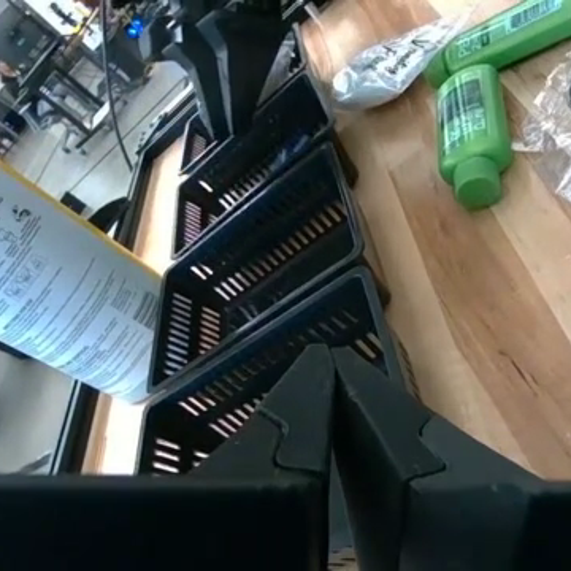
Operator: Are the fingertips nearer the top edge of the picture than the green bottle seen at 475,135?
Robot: no
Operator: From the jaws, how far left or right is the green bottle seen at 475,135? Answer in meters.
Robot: right 0.09 m
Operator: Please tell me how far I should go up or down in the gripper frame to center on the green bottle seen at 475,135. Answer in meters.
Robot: up 0.04 m
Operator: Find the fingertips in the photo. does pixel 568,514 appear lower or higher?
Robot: lower
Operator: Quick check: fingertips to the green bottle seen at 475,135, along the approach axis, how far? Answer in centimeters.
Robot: ~19 cm
